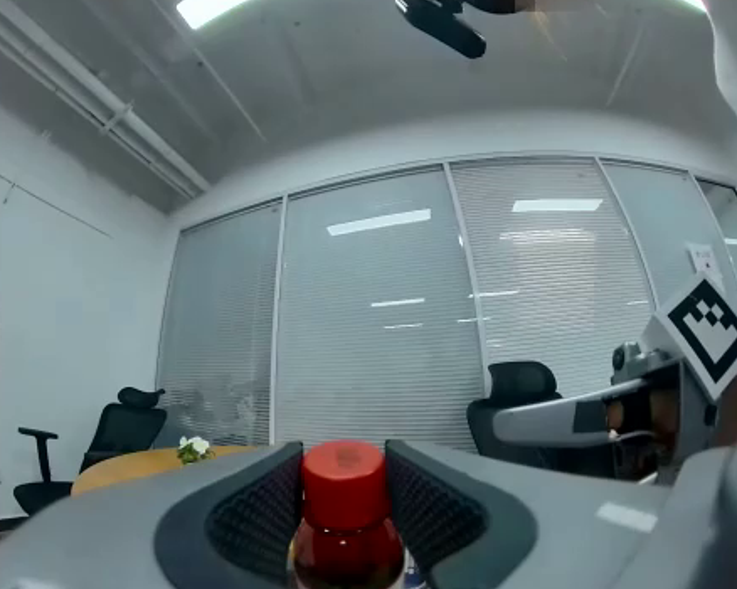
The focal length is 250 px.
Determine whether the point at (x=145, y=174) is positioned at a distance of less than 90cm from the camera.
no
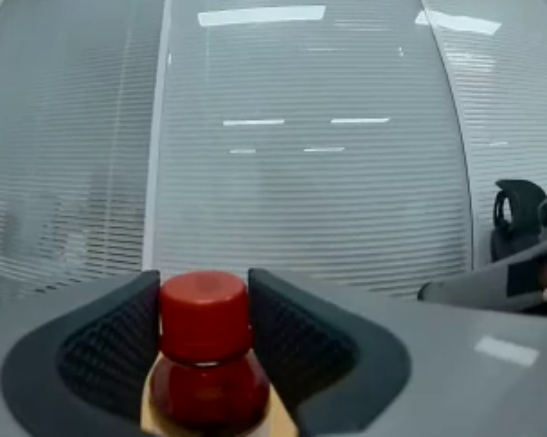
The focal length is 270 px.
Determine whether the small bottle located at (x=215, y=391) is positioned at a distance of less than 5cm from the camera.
no
